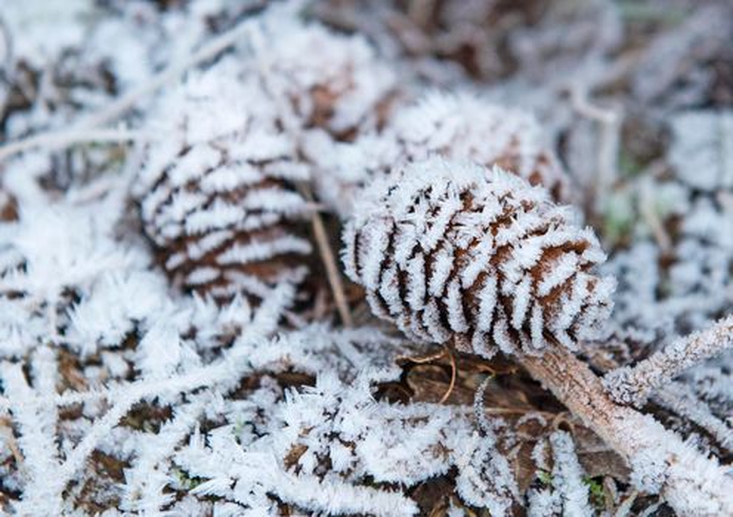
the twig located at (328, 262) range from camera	0.171 m
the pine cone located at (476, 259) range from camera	0.140 m
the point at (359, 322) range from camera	0.167 m
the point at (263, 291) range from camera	0.165 m
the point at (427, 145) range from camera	0.166 m
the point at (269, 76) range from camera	0.178 m
